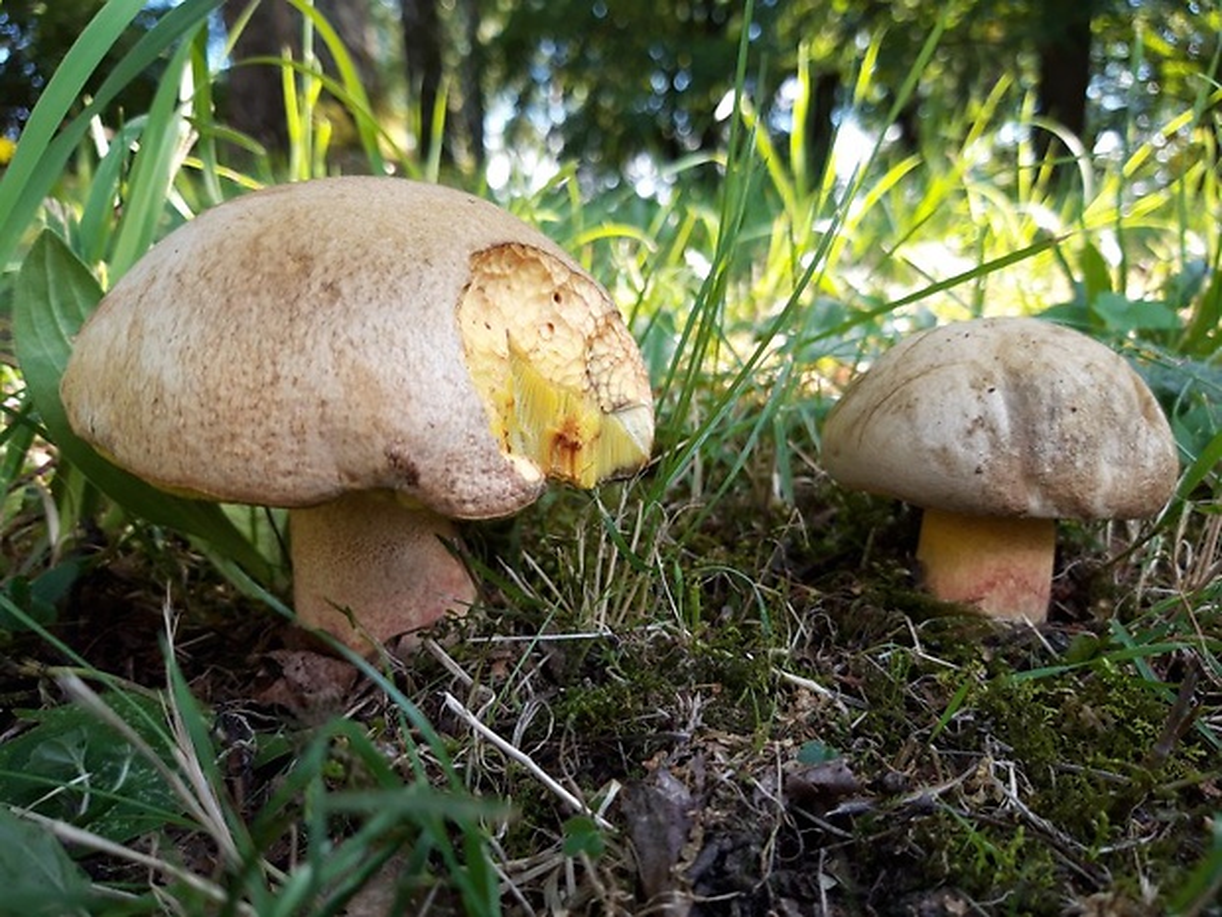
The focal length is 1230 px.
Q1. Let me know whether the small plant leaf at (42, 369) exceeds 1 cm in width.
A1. yes

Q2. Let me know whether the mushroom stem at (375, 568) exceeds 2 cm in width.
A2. yes

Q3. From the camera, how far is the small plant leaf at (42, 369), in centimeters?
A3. 27.8 cm

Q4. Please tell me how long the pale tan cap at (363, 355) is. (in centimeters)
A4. 11.1 cm

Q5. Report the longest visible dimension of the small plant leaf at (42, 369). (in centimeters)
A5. 9.0 cm

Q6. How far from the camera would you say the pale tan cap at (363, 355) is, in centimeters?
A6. 23.6 cm

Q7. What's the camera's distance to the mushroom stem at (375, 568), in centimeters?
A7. 28.3 cm

